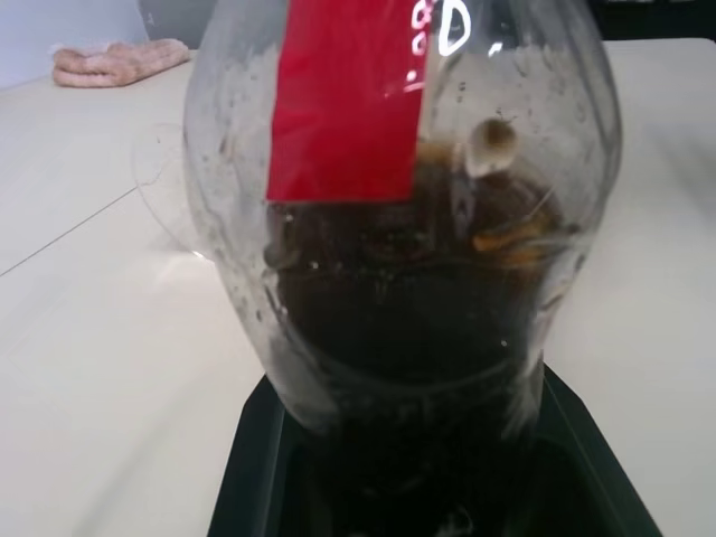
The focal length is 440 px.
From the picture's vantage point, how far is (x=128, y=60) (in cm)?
57.3

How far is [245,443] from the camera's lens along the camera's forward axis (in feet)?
0.219

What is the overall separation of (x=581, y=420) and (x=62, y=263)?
10.71 inches

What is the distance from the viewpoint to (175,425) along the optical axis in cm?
15.5

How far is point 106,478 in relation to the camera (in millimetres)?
140

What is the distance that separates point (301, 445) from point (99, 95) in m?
0.615

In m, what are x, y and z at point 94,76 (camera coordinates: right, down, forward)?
(-0.343, -0.252, 0.564)

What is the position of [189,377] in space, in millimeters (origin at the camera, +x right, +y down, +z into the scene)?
(-66, 42, 172)

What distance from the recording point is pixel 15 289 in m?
0.230

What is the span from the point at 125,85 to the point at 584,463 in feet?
2.187

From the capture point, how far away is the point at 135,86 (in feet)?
1.827

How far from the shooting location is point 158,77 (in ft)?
1.894

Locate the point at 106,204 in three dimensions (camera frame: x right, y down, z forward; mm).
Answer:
(-170, -45, 295)

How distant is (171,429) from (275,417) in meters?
0.111

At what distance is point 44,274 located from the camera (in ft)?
0.784

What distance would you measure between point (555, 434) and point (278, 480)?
4.0 cm

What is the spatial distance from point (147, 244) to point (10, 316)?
73mm

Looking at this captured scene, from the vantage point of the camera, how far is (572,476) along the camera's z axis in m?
0.060
